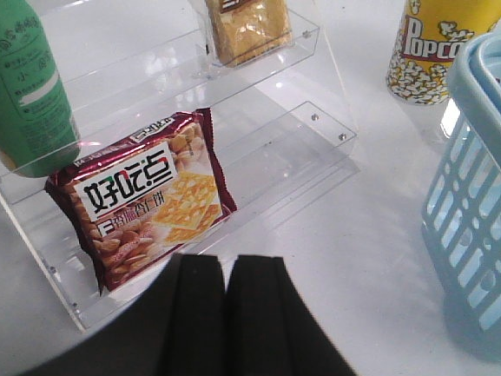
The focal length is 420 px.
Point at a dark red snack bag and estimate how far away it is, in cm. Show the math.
Location: (139, 199)
Edges: (77, 234), (215, 158)
Span in pixels = √((215 − 77)² + (234 − 158)²) = 158 px
True span ≈ 13.5 cm
Depth = focal length × true span ÷ span in pixels = 420 × 13.5 ÷ 158 = 35.9 cm
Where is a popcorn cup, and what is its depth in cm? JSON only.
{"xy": [434, 28], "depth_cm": 48.4}
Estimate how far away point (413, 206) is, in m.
0.46
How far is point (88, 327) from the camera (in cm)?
36.9
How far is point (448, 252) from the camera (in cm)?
38.5
